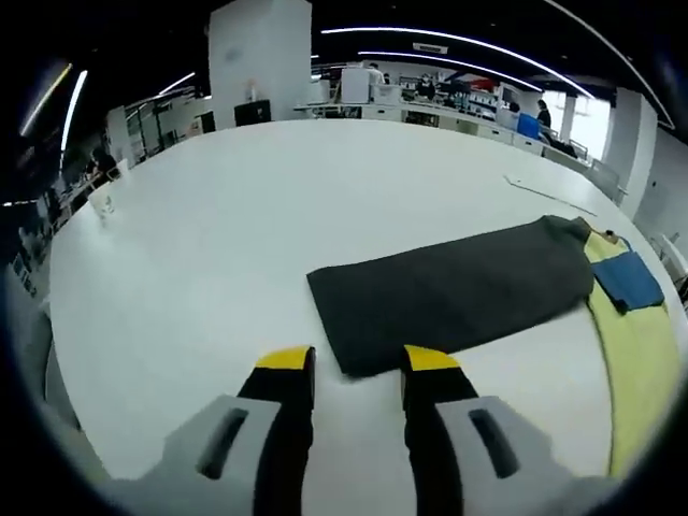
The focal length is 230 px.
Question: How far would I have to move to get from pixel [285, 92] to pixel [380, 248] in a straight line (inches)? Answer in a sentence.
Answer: The distance from pixel [285, 92] to pixel [380, 248] is 113.3 in.

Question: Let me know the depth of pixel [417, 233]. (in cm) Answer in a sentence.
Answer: Along the camera's viewing axis, pixel [417, 233] is 24.0 cm out.

